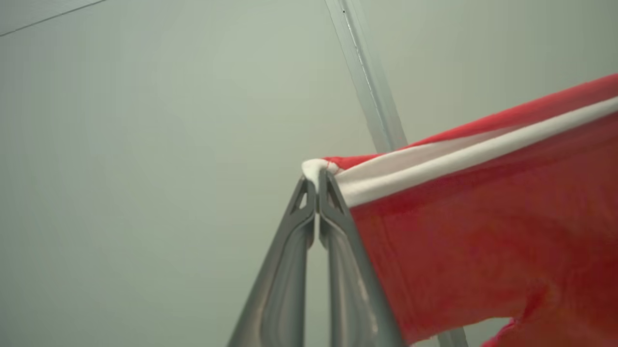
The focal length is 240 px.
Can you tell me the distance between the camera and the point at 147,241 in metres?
0.369

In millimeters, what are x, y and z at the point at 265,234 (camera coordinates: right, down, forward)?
(-78, 118, 410)

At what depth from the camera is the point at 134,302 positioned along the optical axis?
370mm

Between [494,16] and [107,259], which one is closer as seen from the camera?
[107,259]

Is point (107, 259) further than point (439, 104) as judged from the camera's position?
No

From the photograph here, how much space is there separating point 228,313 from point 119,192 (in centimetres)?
27.0

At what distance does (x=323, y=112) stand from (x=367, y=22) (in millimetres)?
199

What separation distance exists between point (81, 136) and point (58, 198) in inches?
4.36

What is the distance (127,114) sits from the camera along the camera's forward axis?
369mm

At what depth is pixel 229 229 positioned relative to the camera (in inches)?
15.59

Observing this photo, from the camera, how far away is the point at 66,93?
0.375 meters

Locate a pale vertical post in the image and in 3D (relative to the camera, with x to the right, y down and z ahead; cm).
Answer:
[371,96], at (11.2, -13.1, 43.6)

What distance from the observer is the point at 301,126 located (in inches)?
16.21

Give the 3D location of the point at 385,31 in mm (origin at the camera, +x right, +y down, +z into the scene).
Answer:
(144, -261, 449)

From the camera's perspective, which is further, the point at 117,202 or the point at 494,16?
the point at 494,16

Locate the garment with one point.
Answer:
(483, 231)

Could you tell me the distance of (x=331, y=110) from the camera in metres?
0.422

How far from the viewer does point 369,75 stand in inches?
17.24

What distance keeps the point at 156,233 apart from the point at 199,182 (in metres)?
0.104
